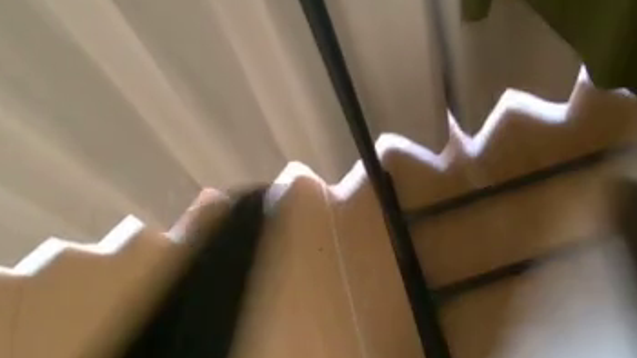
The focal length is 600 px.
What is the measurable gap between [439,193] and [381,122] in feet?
0.57

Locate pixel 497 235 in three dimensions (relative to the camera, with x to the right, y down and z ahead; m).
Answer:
(0.326, 0.101, 1.047)

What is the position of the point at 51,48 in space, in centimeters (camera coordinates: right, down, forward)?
(-35.9, -17.7, 88.1)

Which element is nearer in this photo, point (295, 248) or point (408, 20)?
point (408, 20)

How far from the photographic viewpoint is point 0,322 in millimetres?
1295

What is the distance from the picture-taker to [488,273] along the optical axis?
1.01 meters

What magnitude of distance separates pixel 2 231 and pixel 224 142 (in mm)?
481

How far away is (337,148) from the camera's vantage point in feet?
3.66

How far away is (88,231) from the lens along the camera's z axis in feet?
4.12

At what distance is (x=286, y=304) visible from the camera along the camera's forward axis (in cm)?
111.1

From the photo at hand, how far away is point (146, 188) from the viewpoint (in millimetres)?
1159

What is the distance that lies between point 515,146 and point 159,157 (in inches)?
26.34

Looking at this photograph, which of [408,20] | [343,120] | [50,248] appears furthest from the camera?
[50,248]

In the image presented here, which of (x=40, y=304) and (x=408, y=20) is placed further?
(x=40, y=304)

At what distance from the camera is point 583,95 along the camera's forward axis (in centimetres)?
113.2

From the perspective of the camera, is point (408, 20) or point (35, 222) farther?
point (35, 222)

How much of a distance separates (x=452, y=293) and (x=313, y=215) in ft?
1.06

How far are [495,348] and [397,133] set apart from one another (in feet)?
1.46

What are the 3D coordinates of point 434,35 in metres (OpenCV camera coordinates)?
(0.173, -0.213, 0.884)

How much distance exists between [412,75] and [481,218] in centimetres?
29.8

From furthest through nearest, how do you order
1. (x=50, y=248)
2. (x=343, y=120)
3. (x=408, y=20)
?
(x=50, y=248)
(x=343, y=120)
(x=408, y=20)

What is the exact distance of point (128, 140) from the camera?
1.07 metres

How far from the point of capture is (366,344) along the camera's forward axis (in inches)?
40.43
